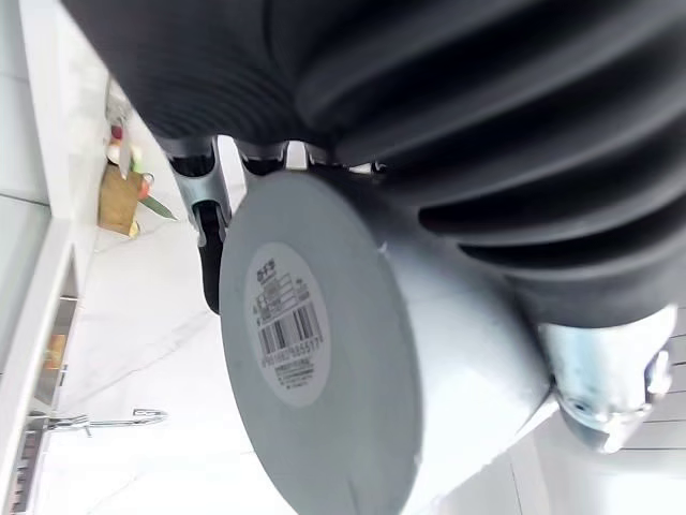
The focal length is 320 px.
Roughly how much farther back than the surface at <602, 55> is the surface at <445, 240> in millimetres?
24
distance from camera to the surface at <459, 444> in millimetres?
67
What's the z-distance of the surface at <388, 202> from the camera in millimetres?
69
